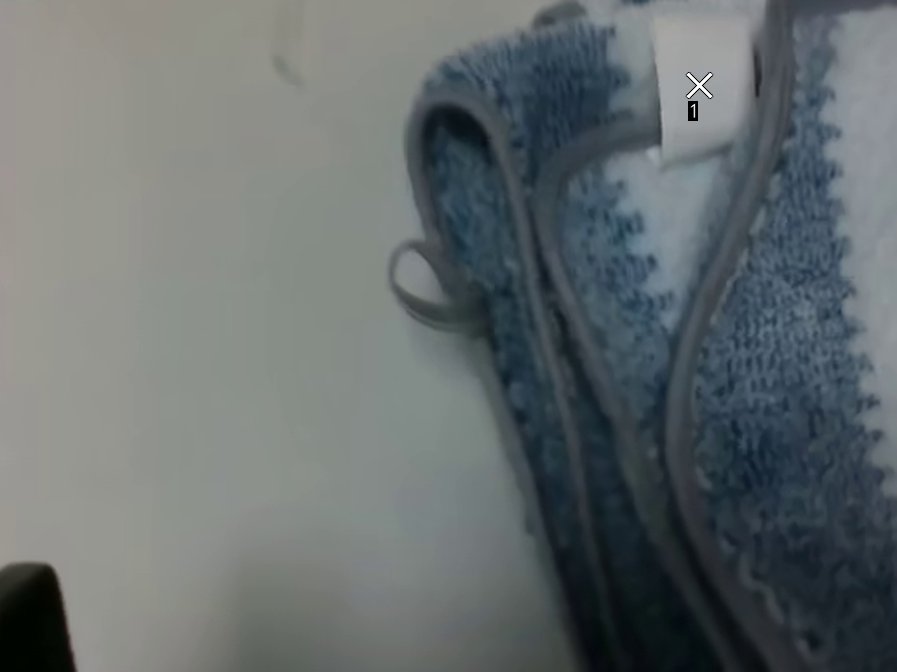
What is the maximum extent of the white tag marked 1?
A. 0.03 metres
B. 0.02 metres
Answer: A. 0.03 metres
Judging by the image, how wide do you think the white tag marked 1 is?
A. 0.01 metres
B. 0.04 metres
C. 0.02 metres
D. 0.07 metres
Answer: C. 0.02 metres
